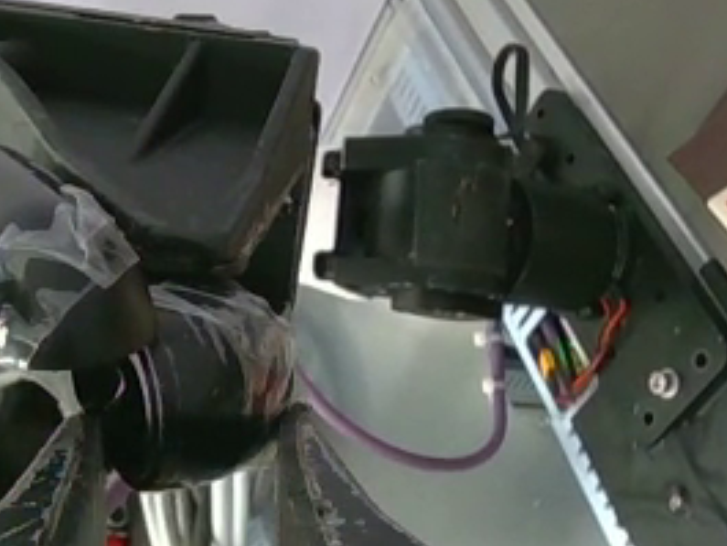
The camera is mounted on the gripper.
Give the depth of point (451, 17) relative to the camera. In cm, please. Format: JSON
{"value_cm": 71.7}
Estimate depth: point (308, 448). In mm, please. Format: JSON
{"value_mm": 126}
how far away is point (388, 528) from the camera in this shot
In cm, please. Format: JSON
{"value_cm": 10.2}
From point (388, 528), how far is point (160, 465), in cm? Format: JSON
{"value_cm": 3.9}
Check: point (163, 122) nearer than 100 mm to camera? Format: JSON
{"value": false}
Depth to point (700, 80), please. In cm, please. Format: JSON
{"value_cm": 52.1}
